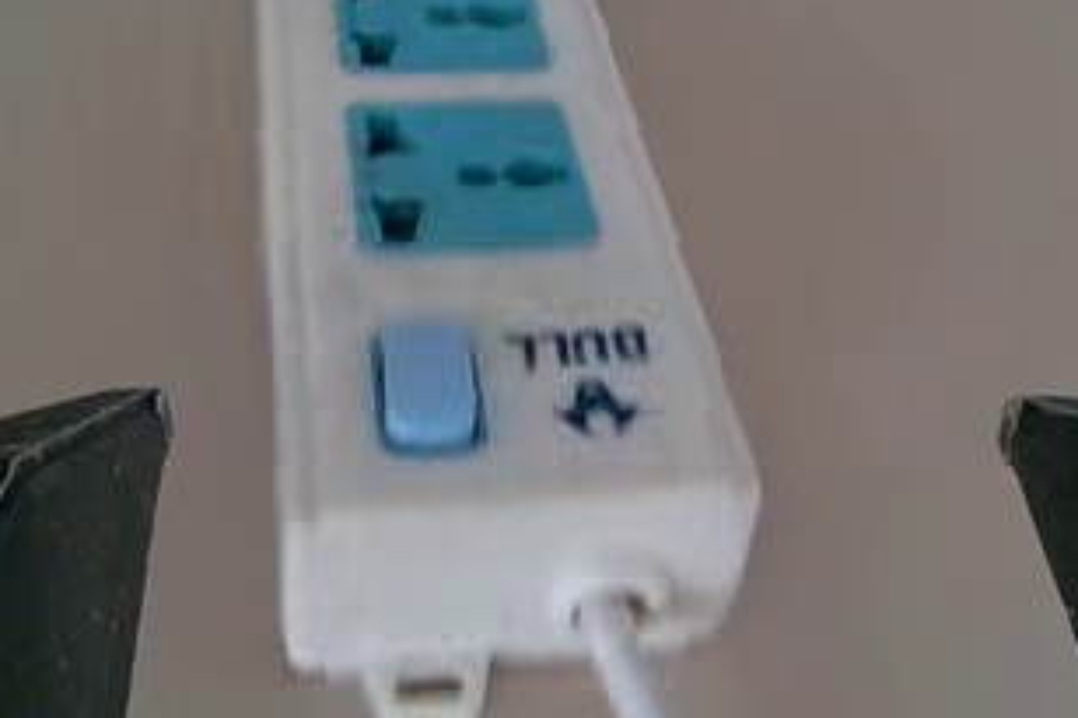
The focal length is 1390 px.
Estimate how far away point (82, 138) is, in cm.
24.9
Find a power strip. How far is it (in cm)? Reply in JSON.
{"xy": [509, 422], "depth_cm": 17.0}
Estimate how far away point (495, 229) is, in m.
0.19
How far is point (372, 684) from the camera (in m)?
0.18
